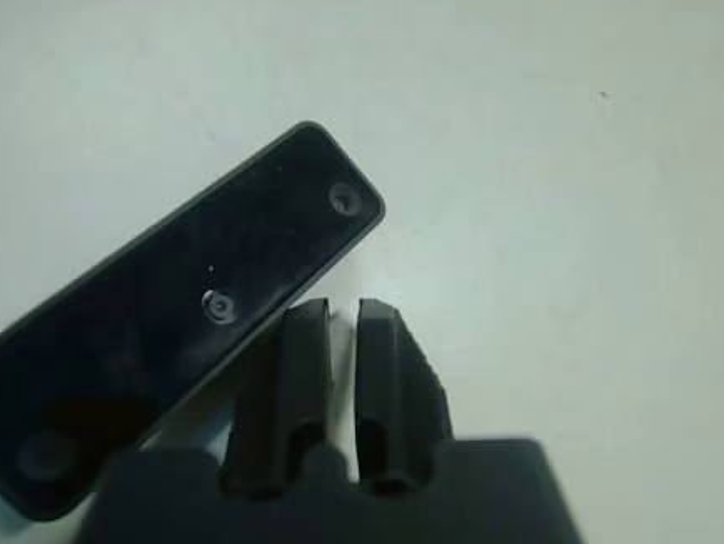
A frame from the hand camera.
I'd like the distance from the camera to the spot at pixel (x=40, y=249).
0.094 metres
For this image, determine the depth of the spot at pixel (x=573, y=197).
0.165 metres
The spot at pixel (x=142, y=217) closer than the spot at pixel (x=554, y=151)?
yes
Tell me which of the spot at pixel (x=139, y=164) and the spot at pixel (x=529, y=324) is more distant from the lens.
the spot at pixel (x=529, y=324)
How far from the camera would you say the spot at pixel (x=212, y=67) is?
0.122 metres
